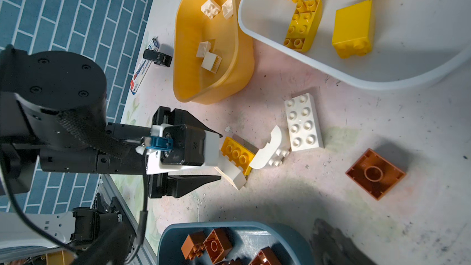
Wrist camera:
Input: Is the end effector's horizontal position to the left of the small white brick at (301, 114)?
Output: yes
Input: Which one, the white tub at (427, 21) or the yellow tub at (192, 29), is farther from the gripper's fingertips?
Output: the yellow tub
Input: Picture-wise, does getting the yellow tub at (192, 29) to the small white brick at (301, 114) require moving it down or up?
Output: down
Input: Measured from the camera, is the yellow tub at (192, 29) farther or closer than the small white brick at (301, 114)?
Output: farther
